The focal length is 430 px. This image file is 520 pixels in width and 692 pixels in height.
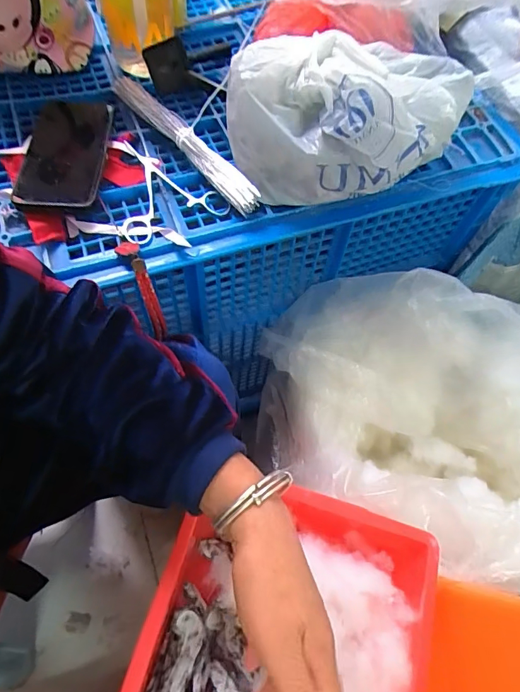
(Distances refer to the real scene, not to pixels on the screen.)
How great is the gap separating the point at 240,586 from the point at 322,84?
416mm

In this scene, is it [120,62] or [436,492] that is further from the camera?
[120,62]

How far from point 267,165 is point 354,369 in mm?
249

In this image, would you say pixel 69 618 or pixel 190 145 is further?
pixel 69 618

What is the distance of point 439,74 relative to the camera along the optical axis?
44.3cm

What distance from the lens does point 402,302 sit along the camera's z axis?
48.3cm

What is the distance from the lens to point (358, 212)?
0.47 meters

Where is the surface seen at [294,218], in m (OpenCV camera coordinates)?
(0.035, -0.131, 0.458)

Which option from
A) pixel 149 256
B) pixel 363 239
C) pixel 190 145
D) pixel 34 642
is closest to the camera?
pixel 149 256

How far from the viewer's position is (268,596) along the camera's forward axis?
9.96 inches

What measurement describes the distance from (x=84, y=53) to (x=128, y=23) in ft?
0.23

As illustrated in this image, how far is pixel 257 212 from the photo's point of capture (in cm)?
45.1

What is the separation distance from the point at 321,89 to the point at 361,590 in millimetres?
455

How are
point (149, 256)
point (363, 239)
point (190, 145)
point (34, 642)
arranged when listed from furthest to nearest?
point (34, 642) → point (363, 239) → point (190, 145) → point (149, 256)

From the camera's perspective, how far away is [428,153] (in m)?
0.44

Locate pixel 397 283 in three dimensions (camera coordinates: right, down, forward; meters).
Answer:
(0.150, -0.067, 0.485)

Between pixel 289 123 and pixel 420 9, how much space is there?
0.20 meters

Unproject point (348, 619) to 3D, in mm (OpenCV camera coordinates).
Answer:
(78, 242, 374)

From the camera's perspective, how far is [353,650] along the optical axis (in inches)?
14.32

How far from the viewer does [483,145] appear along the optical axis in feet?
1.77

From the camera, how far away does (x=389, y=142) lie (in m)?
0.40

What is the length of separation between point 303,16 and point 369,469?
554 mm
